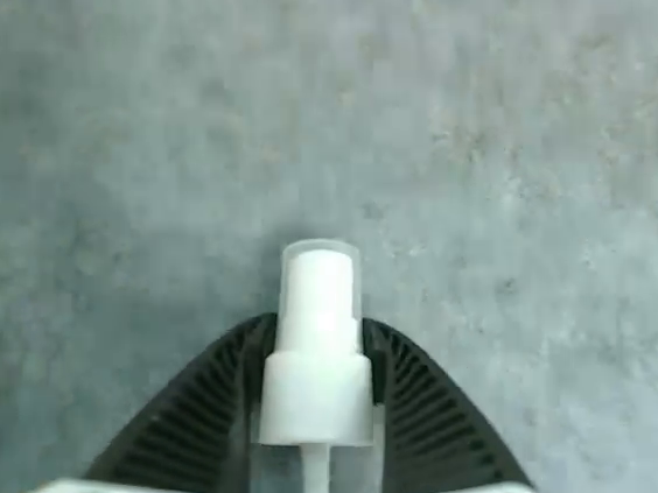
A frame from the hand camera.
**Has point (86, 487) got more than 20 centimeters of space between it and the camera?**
no

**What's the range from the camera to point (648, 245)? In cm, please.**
~14.9 centimeters

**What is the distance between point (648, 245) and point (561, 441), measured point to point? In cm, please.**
~6.2 centimeters

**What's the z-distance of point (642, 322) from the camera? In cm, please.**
~14.4 centimeters

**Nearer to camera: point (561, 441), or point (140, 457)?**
point (140, 457)

